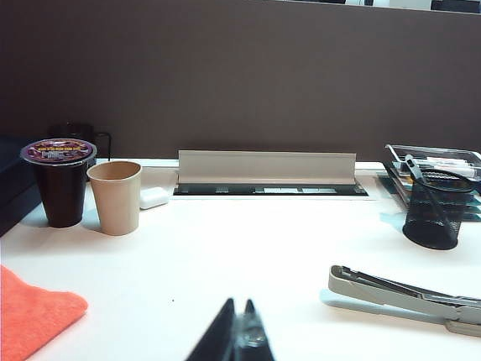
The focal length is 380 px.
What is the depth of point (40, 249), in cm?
51.5
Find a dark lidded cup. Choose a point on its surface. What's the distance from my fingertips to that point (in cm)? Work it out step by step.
Where the fingertips would meet: at (238, 313), depth: about 9.5 cm
Dark lidded cup: at (60, 180), depth: about 52.6 cm
Ahead = object depth - fingertip depth = 52.6 - 9.5 = 43.1 cm
Right of the fingertips: about -28.7 cm
Down from the fingertips: about -1.0 cm
Total distance = sqrt(ahead^2 + right^2 + down^2) = sqrt(43.1^2 + (-28.7)^2 + (-1.0)^2) = 51.8 cm
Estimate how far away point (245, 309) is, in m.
0.43
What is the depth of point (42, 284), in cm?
45.2
